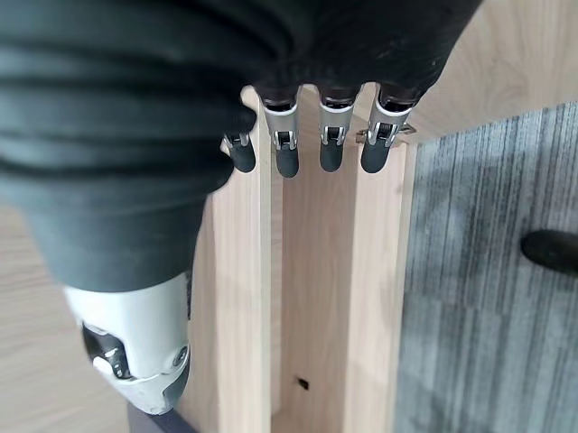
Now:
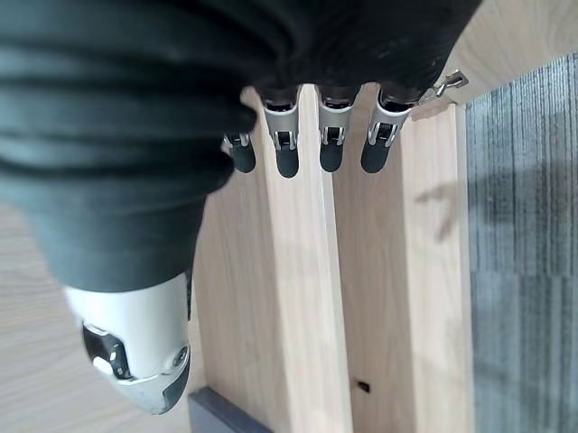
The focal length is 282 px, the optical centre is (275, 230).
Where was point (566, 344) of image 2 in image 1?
[472, 365]
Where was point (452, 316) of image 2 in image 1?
[382, 331]
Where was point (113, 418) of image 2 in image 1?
[56, 415]
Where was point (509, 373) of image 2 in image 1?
[425, 384]
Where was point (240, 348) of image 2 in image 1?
hidden
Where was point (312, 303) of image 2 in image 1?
[249, 330]
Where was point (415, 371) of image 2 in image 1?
[347, 375]
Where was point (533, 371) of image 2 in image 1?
[443, 384]
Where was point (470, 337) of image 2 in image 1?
[395, 350]
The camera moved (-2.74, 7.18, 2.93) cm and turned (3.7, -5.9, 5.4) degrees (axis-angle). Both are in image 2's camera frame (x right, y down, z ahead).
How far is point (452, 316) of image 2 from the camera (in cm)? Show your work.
Same point in image 1: (382, 331)
Lens distortion: small
Corrected for the turn = (382, 331) rotated by (-3.7, 5.9, -5.4) degrees = (431, 345)
Disparity in y = 345 - 316 = 29 px
Pixels from centre = 345 - 230 = 115 px
Depth = (focal length * move down - pixels from centre * move ahead) / disparity = (282 * 7.18 - 115 * 2.93) / 29 = (2024.76 - 336.95) / 29 = 1687.81 / 29 = 58.2 cm
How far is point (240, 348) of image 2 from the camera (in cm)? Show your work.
Same point in image 1: hidden, so can't triangulate
Depth ~ 47.9 cm
